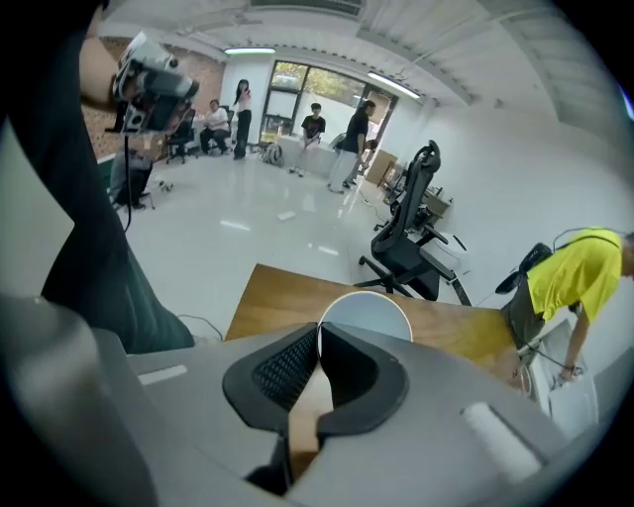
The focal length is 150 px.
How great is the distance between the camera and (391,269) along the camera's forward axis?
91.1 centimetres

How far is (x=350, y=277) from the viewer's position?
1307 millimetres

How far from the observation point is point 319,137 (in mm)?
2543

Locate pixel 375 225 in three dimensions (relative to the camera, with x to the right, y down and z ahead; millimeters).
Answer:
(809, -345, 2085)

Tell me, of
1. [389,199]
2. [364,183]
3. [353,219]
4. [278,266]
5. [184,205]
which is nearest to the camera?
[278,266]

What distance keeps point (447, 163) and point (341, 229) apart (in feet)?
8.278

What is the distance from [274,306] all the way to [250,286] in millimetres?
53

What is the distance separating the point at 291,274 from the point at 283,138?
336.2 cm

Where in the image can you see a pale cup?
(367,315)

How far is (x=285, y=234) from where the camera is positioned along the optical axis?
1475 millimetres

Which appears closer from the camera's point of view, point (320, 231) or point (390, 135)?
point (320, 231)

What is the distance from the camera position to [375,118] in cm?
314.5

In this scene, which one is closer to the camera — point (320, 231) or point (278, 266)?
point (278, 266)

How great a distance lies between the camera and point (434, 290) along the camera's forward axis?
0.807 m

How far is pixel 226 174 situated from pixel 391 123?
420.3 cm

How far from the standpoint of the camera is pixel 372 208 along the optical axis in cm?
265.7

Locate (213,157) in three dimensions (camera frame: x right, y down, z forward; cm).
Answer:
(-231.5, -197.6, 253.6)

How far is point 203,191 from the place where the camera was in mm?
1608
